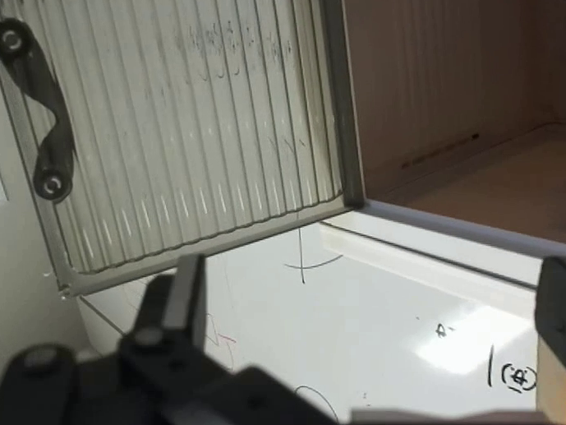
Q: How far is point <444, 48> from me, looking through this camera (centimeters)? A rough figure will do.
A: Approximately 48 centimeters
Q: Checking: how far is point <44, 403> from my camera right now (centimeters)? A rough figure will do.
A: Approximately 9 centimeters
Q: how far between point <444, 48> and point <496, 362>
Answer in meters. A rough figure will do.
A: Approximately 0.42 meters
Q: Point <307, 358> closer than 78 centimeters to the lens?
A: No
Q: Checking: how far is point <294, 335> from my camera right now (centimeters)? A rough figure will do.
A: Approximately 108 centimeters
